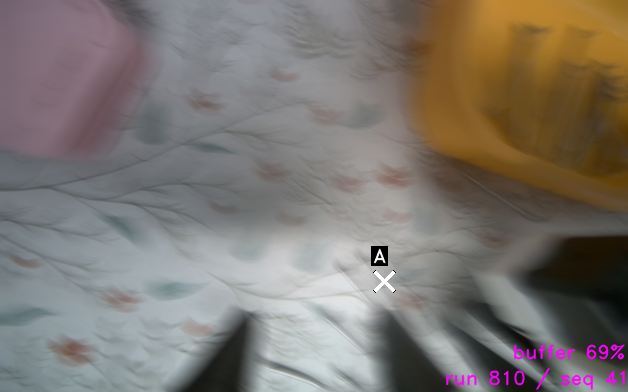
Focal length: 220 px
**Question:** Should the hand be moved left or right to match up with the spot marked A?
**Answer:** right

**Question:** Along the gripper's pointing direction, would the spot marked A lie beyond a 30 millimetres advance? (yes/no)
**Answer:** yes

